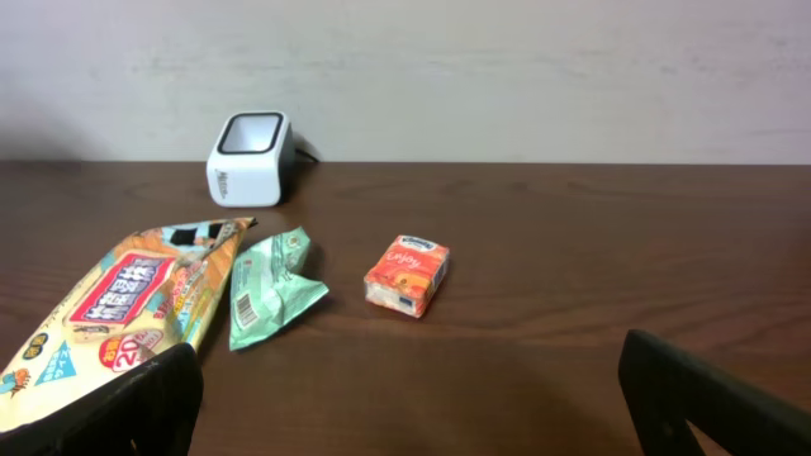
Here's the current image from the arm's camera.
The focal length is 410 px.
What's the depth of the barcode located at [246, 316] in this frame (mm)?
About 309 millimetres
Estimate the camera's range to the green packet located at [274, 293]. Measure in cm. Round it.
About 31 centimetres
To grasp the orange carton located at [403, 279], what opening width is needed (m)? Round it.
About 0.05 metres
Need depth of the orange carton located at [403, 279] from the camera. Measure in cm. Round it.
About 33 centimetres
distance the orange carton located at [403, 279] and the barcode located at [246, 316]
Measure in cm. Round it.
About 12 centimetres
